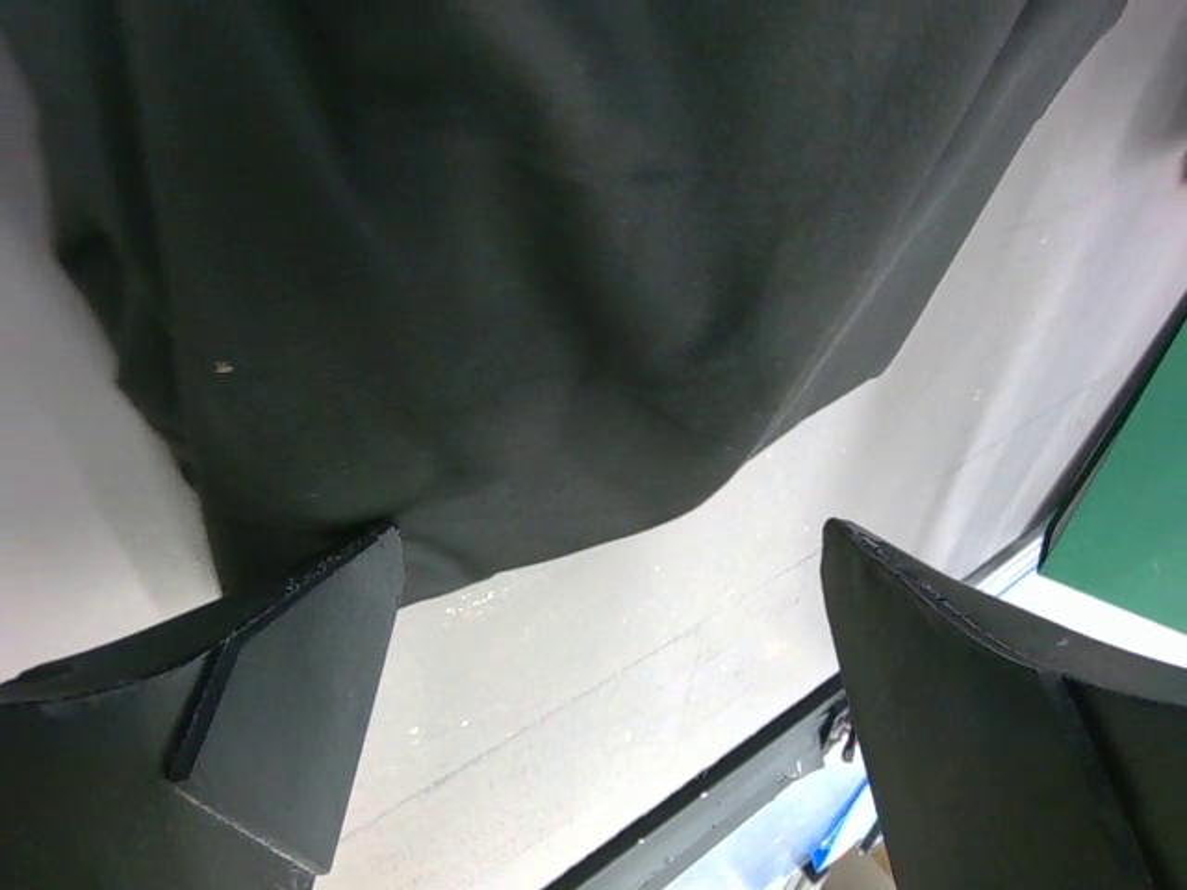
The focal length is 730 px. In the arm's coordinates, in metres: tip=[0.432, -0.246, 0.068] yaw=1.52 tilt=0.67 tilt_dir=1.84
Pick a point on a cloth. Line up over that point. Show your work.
Cloth: at (488, 273)
Going straight down, the gripper lands at: (560, 493)
Error right in the picture: about -0.017 m
Error up in the picture: about 0.061 m
Picture right, in the arm's axes = (cos(yaw), sin(yaw)) = (cos(1.52), sin(1.52)) = (0.051, 0.999)
Picture up, in the arm's axes = (-sin(yaw), cos(yaw)) = (-0.999, 0.051)
Move = error right * picture right + error up * picture up = -0.017 * (0.051, 0.999) + 0.061 * (-0.999, 0.051) = (-0.062, -0.014) m
Target = tip + move = (0.432, -0.246) + (-0.062, -0.014) = (0.370, -0.260) m
Distance to move = sqrt((-0.062)^2 + (-0.014)^2) = 0.064 m
Lined up before moving (within 0.02 m)? 0.064 >= 0.02, so no
